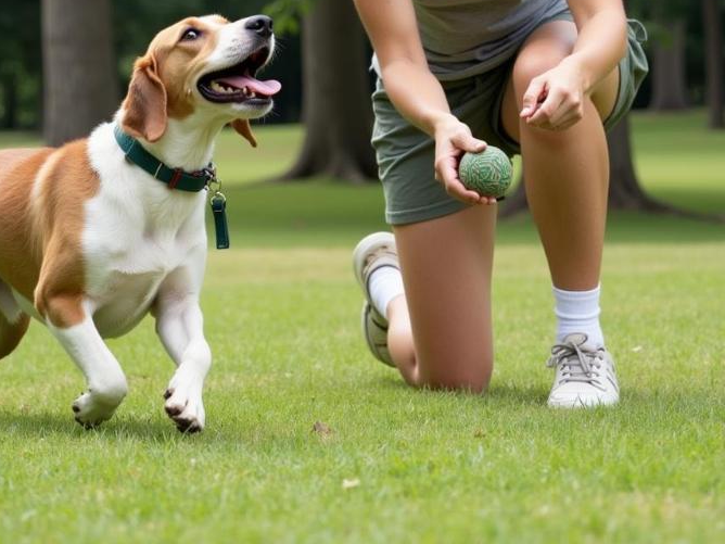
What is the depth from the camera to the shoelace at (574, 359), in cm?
504.3
